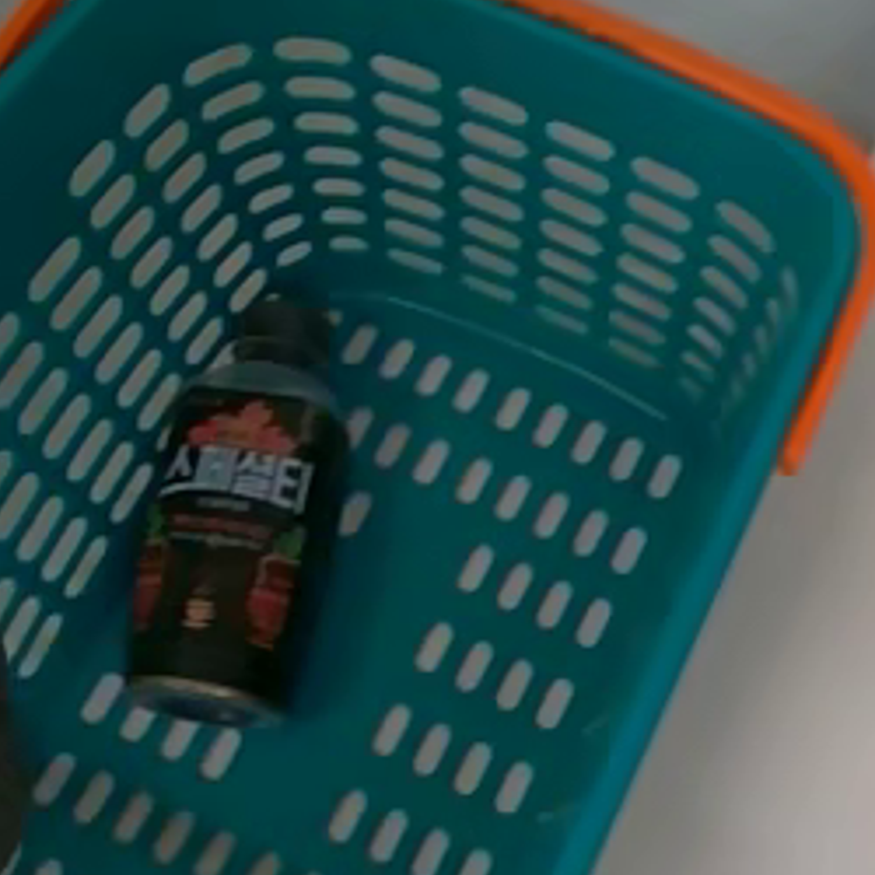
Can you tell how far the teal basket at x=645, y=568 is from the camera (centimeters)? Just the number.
57.4

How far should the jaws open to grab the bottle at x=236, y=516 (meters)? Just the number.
0.067

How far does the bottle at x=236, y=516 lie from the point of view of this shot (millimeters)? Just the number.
503

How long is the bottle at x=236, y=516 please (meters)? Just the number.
0.169

